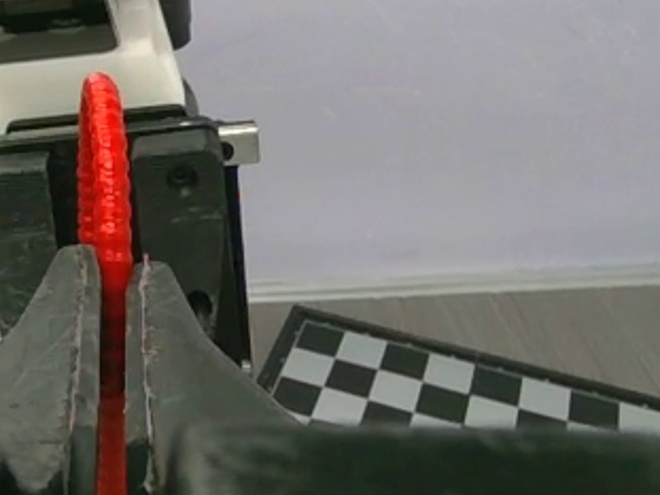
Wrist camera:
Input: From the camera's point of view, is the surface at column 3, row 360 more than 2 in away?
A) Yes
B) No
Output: A
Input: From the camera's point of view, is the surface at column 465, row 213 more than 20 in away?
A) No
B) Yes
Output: B
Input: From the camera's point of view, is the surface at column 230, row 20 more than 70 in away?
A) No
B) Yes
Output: A
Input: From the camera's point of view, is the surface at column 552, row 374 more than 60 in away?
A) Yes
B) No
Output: B
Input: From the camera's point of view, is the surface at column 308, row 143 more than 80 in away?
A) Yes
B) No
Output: B
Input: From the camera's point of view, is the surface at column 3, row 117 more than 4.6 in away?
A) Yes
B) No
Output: A
